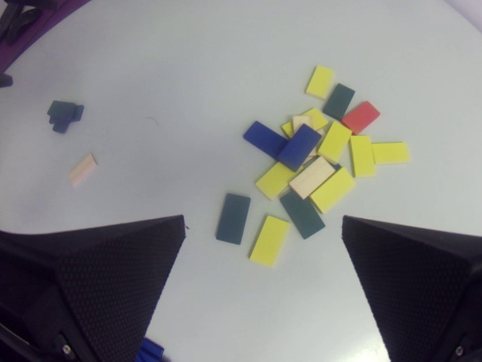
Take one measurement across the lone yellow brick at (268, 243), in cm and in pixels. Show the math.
Actual size ~ 4.2 cm
Edges: (260, 264), (278, 218)
Size in pixels = sqrt((278 - 260)**2 + (264 - 218)**2) = 49 px
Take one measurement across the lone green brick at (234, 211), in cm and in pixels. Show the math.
Actual size ~ 4.3 cm
Edges: (227, 242), (238, 194)
Size in pixels = sqrt((238 - 227)**2 + (242 - 194)**2) = 49 px
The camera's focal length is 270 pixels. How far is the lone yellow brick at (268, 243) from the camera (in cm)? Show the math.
Distance from the camera = focal length * actual size / size in pixels = 270 * 4.2 / 49 = 23.1 cm
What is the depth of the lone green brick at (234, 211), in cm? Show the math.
Distance from the camera = focal length * actual size / size in pixels = 270 * 4.3 / 49 = 23.7 cm
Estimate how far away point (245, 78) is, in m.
0.285
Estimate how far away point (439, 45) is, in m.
0.315
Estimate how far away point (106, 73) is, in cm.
30.0
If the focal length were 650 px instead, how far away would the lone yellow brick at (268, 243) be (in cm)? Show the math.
Distance from the camera = focal length * actual size / size in pixels = 650 * 4.2 / 49 = 55.7 cm
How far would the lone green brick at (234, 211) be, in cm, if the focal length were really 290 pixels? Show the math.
Distance from the camera = focal length * actual size / size in pixels = 290 * 4.3 / 49 = 25.4 cm
